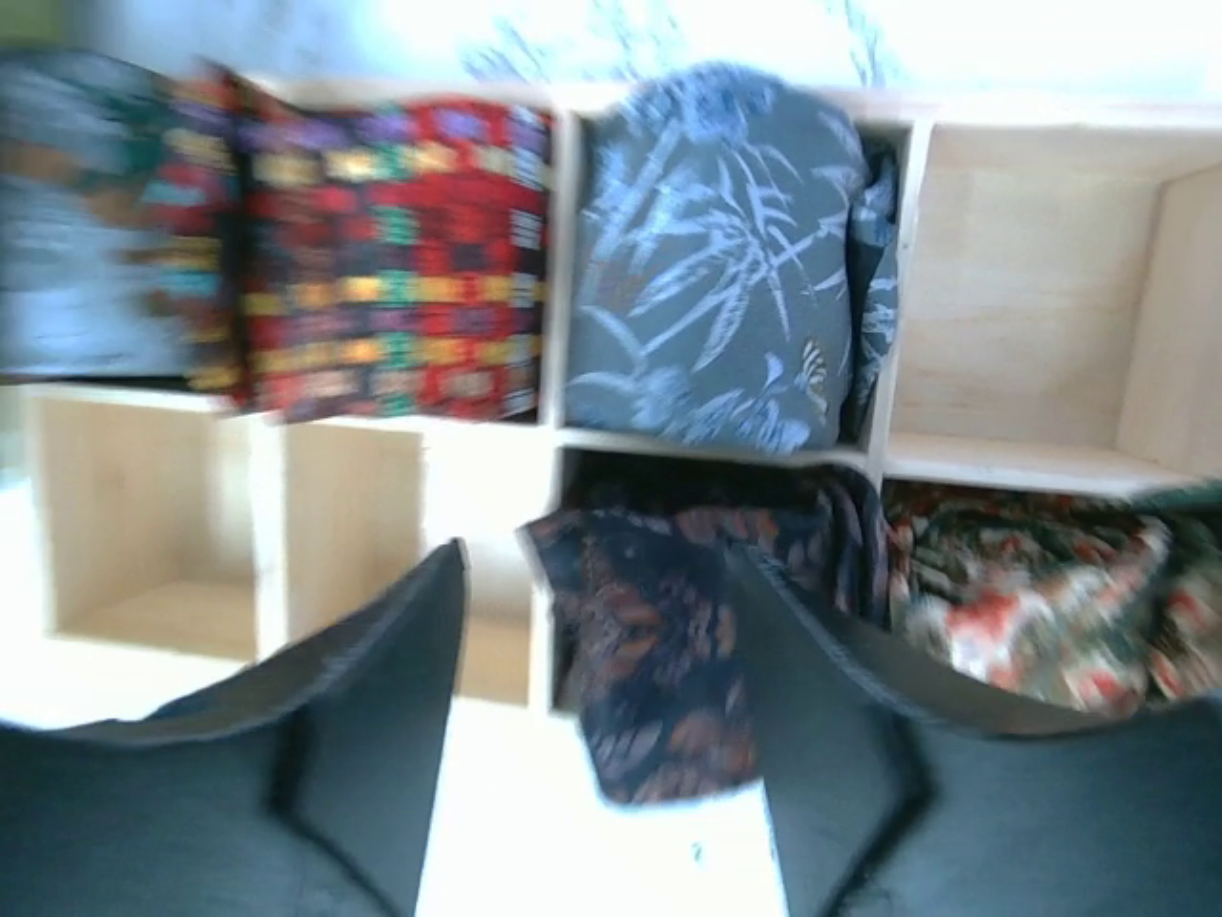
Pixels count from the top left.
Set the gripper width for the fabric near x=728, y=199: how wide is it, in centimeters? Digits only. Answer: 6.9
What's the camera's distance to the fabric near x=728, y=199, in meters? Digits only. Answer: 0.142
